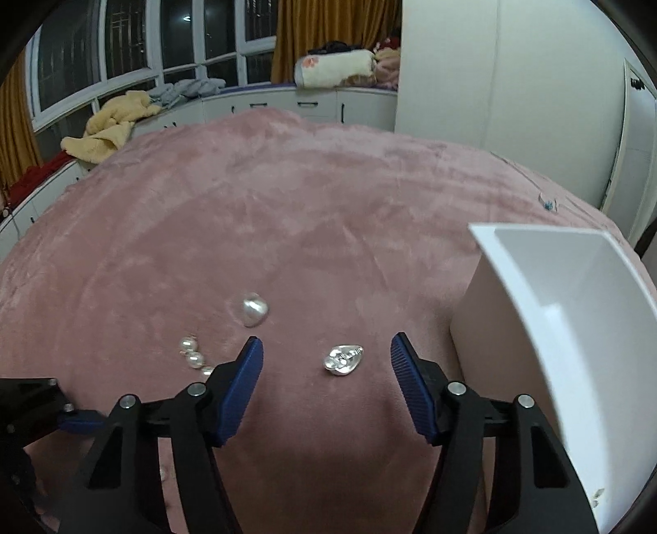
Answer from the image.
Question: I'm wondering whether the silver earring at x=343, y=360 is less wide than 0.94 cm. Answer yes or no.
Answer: No.

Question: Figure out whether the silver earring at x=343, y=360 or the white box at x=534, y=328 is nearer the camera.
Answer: The white box.

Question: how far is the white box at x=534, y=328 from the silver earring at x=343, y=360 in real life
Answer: ~11.4 cm.

